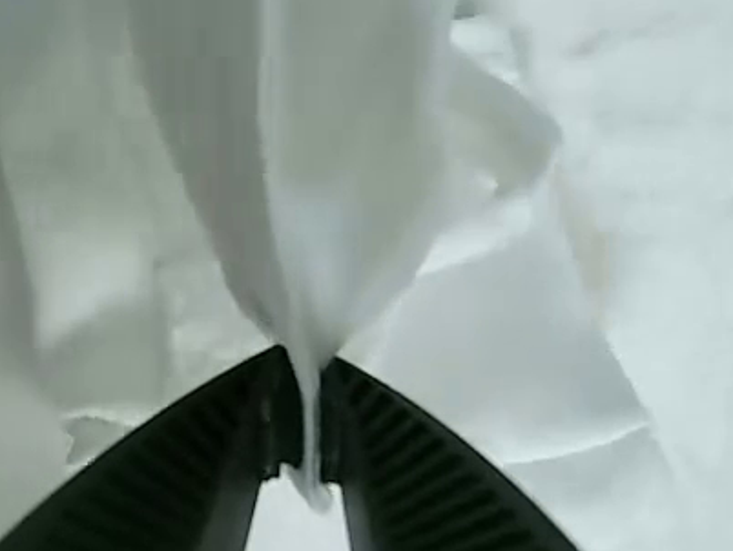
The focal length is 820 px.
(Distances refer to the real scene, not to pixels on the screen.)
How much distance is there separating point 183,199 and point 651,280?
0.408 ft

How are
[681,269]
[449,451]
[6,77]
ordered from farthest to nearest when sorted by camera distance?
[681,269], [6,77], [449,451]

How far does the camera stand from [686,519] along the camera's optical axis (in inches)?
9.96

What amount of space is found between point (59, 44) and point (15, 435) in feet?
0.368

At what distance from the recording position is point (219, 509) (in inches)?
3.95

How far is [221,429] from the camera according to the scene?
0.372ft

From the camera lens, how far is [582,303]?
22.1 centimetres

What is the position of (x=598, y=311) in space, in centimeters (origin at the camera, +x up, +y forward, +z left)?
(-1.0, 22.3, -6.3)

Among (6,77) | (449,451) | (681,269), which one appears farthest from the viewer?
(681,269)

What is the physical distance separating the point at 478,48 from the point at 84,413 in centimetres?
13.7

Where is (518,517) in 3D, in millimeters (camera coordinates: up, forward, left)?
(-28, 97, -18)

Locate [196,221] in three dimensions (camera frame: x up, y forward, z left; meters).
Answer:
(0.013, 0.194, 0.041)

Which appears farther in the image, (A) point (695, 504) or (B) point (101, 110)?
(A) point (695, 504)

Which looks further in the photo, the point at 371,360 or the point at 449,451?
the point at 371,360

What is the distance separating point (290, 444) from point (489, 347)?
9.6cm

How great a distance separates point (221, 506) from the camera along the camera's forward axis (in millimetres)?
101

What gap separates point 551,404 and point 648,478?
0.152 feet

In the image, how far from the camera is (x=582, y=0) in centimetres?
19.4

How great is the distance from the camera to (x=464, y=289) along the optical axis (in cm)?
21.0

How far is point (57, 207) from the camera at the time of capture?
0.648 feet

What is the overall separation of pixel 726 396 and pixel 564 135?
92 millimetres

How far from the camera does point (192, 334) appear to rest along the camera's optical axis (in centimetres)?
20.4
